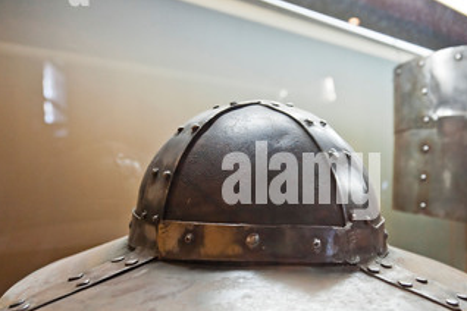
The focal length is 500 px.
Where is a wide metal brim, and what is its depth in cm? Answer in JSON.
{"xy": [243, 305], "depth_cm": 35.4}
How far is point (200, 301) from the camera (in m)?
0.359
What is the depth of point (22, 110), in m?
0.541
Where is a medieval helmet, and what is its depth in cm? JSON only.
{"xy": [243, 254], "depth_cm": 39.8}
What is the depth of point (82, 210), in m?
0.591
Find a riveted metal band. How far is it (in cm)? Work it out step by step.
Position in the image: (272, 241)
Opposite edges: (157, 241), (384, 244)
Apparent span = √((384 − 157)² + (244 − 241)²) = 227 px
Physical span ≈ 18.2 cm
Depth = focal length × physical span / apparent span = 500 × 18.2 / 227 = 40.1 cm
